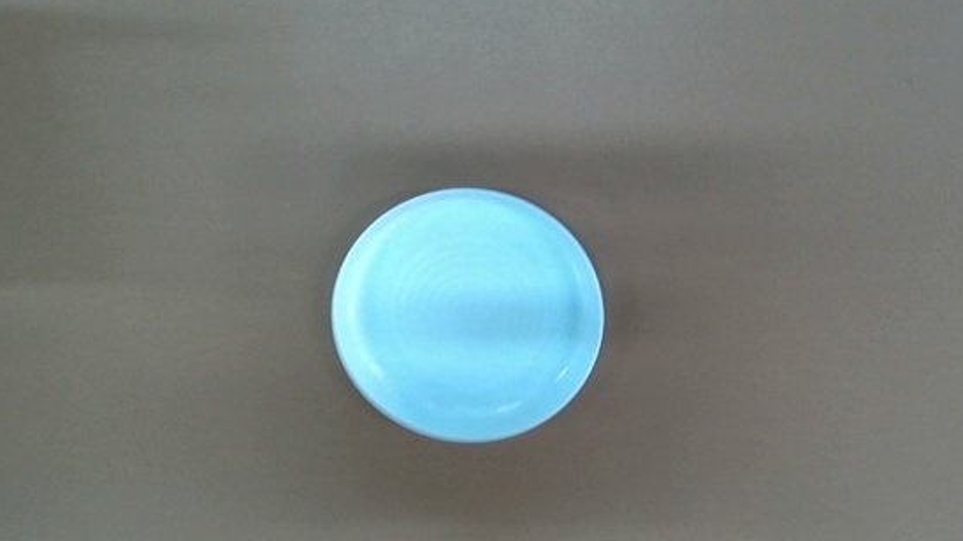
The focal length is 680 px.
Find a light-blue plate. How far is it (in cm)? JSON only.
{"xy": [468, 297], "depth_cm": 48.1}
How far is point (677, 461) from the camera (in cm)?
53.2
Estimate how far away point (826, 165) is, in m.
0.447
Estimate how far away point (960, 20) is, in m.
0.414
